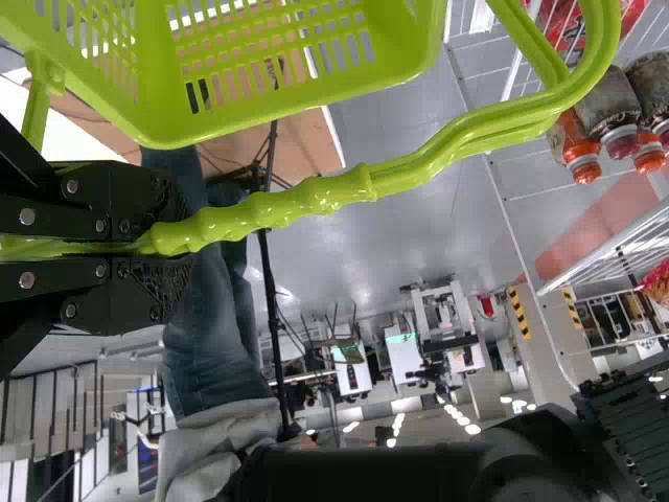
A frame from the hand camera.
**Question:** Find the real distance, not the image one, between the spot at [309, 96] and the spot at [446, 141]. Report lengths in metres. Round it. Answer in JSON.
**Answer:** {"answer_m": 0.19}

